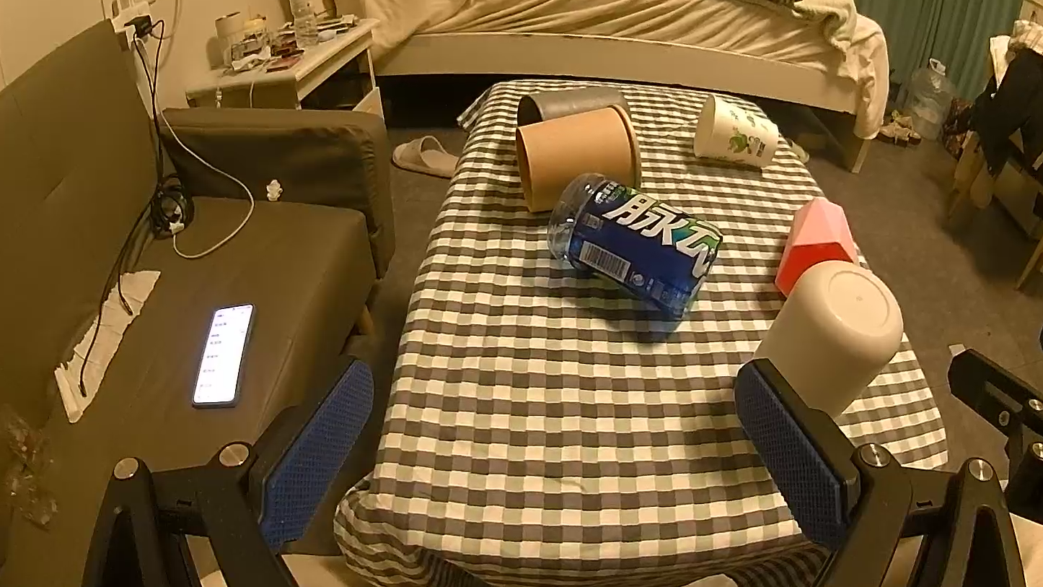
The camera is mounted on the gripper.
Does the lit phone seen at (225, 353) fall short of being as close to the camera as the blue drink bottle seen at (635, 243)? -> yes
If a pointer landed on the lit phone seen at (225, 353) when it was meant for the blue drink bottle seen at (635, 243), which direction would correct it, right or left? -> right
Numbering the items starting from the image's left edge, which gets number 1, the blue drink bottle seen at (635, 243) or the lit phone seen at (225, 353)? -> the lit phone
